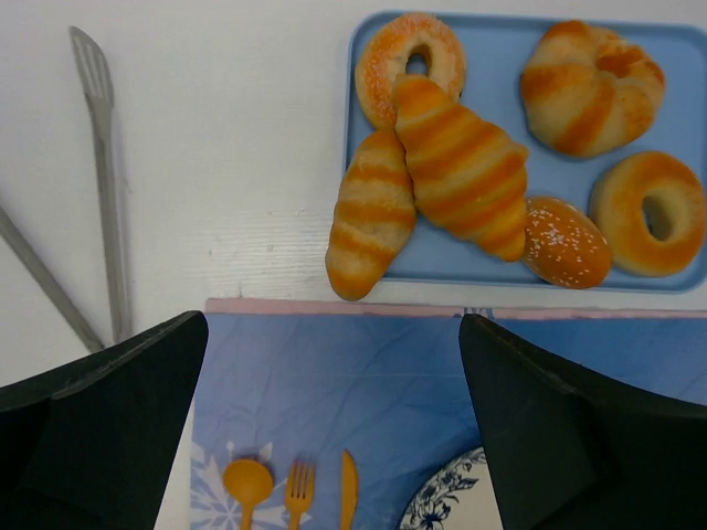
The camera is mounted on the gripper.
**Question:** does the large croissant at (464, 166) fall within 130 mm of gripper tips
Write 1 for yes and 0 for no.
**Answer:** 0

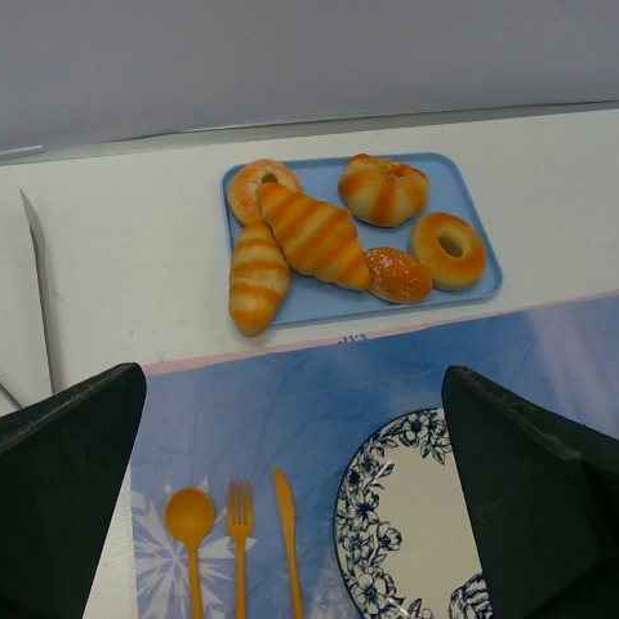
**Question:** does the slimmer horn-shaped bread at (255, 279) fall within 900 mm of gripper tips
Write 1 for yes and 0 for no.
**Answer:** 1

